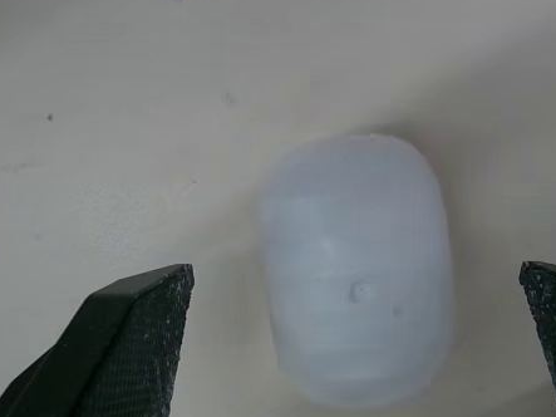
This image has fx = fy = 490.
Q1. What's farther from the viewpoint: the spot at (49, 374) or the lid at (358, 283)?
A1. the lid at (358, 283)

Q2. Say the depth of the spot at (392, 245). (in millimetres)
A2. about 91 mm

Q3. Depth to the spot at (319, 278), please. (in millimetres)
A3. about 91 mm

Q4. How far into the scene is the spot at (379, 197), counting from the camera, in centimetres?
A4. about 9.2 cm

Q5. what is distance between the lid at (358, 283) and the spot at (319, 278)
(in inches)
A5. about 0.3 in

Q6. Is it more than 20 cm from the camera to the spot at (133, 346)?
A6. no

